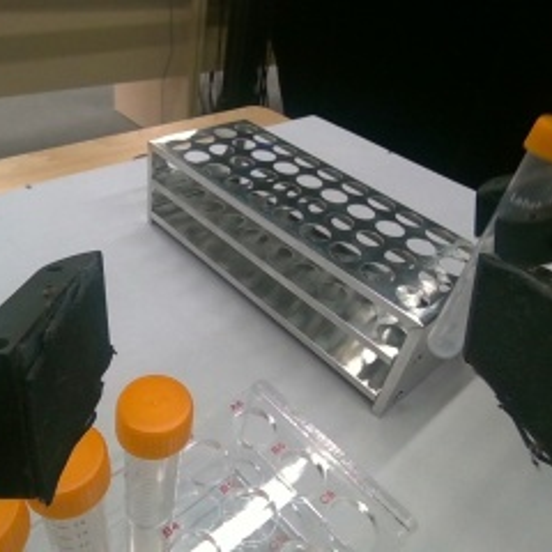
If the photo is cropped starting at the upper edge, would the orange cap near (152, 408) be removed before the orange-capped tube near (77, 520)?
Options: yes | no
yes
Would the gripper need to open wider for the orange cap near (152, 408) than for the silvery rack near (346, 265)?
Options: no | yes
no
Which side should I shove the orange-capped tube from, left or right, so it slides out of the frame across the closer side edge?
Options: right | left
right
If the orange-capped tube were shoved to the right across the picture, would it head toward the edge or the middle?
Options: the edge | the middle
the middle
